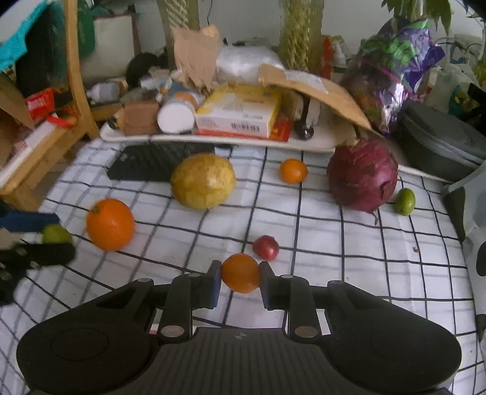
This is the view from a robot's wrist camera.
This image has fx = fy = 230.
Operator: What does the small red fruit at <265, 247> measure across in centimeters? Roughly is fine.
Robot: 2 centimetres
